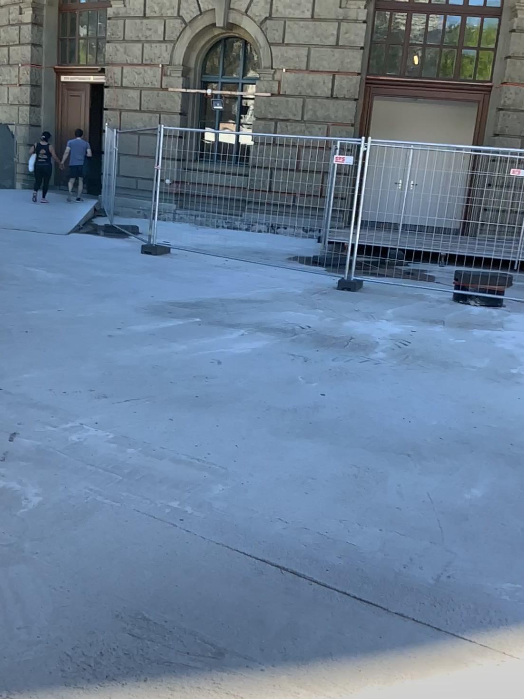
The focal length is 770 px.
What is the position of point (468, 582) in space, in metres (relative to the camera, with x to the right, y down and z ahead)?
(0.73, 0.83, 2.78)

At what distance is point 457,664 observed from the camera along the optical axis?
7.56ft

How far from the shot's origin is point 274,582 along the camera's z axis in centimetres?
261

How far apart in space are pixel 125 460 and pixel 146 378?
1.38 metres

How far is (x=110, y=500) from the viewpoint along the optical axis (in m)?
3.10

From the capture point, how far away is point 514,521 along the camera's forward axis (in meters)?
3.34

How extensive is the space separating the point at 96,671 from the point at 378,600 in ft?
3.22

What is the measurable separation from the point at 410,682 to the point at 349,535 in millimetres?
859

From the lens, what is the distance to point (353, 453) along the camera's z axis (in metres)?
3.95

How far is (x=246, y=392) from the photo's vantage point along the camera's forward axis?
15.7ft

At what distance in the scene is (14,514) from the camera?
9.48 ft

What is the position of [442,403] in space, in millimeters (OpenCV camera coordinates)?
(1168, 351, 5002)

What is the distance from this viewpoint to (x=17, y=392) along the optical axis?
4.33 meters

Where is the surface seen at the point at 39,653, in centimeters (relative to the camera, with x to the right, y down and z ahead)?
(-62, 84, 212)

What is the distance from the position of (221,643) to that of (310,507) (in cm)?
106

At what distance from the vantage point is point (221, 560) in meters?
2.71
